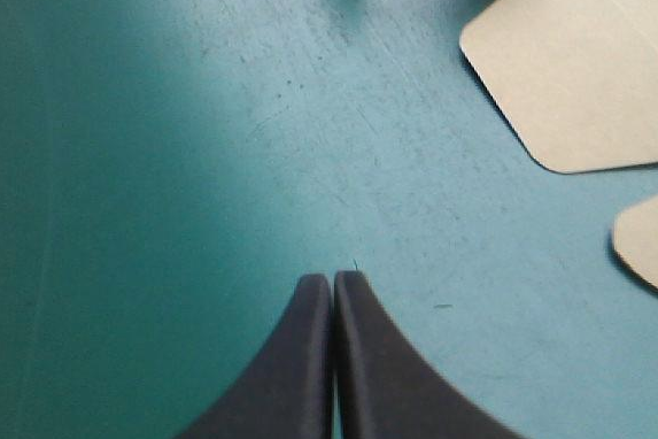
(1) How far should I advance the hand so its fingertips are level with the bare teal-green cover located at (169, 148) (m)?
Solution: about 0.263 m
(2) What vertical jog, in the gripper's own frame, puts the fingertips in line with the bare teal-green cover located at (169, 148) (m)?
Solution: 0.053 m down
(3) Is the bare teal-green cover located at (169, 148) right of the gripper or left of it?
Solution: left
